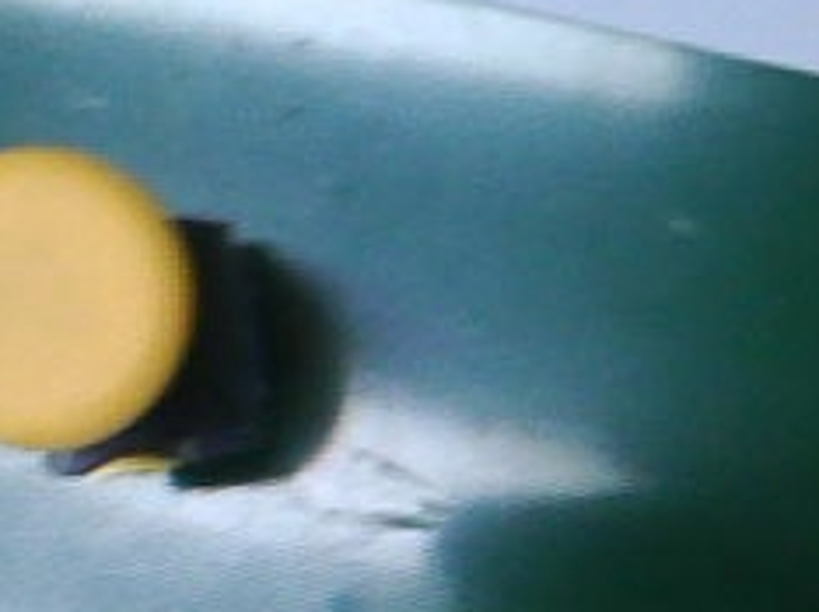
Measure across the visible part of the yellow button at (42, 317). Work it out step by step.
Physical size ≈ 3.4 cm
Edges: (42, 148), (42, 449)
Apparent size = 449 - 148 = 301 px
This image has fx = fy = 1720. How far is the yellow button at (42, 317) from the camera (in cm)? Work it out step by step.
Depth = focal length × physical size / apparent size = 1720 × 3.4 / 301 = 19.4 cm
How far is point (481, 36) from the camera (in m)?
0.285
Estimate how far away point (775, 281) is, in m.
0.275
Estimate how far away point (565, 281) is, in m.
0.279
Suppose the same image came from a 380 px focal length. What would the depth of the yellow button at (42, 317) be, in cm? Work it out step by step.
Depth = focal length × physical size / apparent size = 380 × 3.4 / 301 = 4.3 cm
